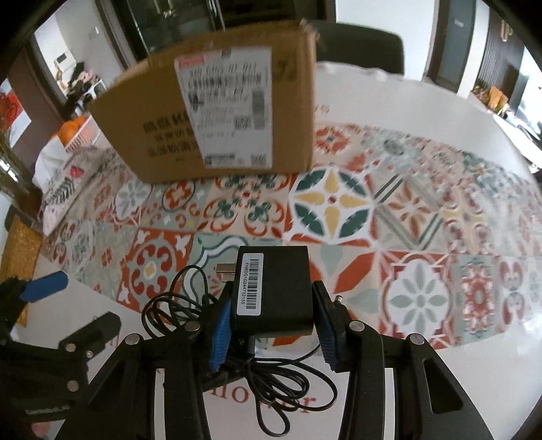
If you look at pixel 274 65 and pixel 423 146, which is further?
pixel 423 146

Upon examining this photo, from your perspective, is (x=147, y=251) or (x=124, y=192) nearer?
(x=147, y=251)

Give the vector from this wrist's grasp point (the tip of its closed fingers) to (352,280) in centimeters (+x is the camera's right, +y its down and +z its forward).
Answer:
(6.8, 0.5, 4.3)

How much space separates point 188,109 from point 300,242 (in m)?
0.159

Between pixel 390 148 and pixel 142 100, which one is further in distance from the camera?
pixel 390 148

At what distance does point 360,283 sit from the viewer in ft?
0.556

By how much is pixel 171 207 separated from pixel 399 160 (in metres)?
0.296

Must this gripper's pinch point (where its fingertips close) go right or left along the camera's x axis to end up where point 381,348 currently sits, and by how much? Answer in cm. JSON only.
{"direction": "right", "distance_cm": 3.7}

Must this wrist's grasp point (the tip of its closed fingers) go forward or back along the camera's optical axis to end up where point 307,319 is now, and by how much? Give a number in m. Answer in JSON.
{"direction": "back", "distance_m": 0.036}

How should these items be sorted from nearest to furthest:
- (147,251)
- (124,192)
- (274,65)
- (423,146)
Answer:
1. (274,65)
2. (147,251)
3. (423,146)
4. (124,192)

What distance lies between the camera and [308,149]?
190 mm

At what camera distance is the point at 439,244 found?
0.563ft

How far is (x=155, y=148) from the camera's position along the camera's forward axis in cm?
18.8

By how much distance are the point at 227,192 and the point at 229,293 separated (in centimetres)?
15.2

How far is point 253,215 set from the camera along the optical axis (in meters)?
0.213

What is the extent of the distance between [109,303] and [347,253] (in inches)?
10.93

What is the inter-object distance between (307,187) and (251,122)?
0.302 ft

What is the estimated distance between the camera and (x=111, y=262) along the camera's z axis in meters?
0.212

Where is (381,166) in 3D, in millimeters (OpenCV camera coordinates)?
(131, -81, 223)

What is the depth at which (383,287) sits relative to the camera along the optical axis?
6.48 inches

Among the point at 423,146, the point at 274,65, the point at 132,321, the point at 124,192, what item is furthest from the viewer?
the point at 124,192

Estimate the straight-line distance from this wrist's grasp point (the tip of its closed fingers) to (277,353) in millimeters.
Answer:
68

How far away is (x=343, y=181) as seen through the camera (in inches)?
8.60

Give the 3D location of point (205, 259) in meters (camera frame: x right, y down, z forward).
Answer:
(-0.067, 0.026, 0.198)

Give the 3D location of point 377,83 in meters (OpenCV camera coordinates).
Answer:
(0.230, -0.333, 0.331)

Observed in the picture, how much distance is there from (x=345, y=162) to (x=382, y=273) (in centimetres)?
13.6

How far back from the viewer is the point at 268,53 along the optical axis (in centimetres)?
10.5
